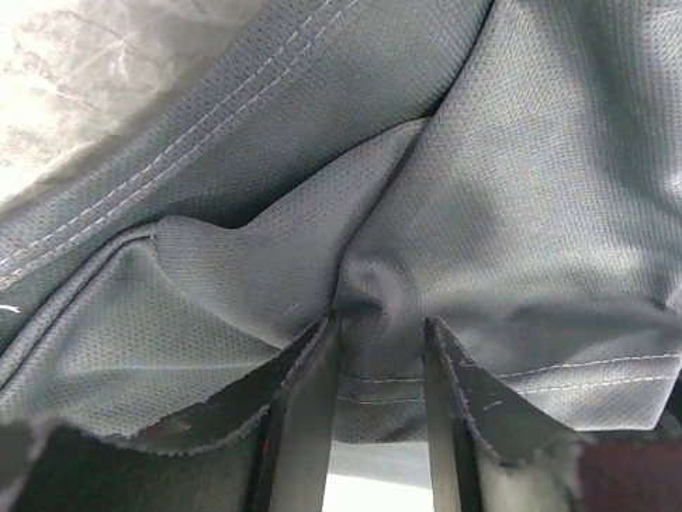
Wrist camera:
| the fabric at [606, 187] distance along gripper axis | 3.4 centimeters |
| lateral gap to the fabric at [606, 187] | Right by 6.3 centimeters |
